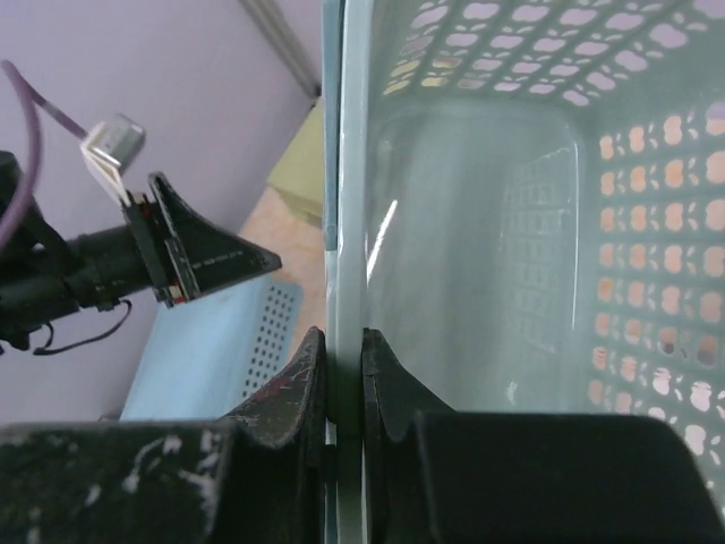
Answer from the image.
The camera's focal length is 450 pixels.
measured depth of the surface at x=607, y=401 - 10.4 in
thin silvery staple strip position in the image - thin silvery staple strip not found
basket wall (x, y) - x=487, y=261
